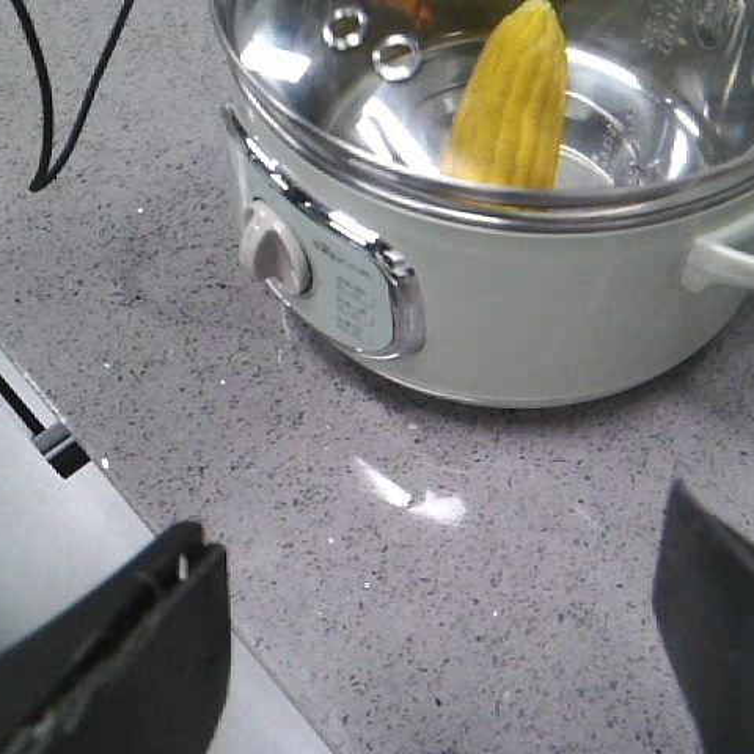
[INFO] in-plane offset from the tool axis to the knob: left by 6.1 cm, then up by 0.6 cm
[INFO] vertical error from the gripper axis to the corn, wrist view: up by 4.6 cm
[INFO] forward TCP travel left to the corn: 23.3 cm
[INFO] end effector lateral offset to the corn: right by 3.0 cm
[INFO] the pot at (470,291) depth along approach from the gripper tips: 15.6 cm
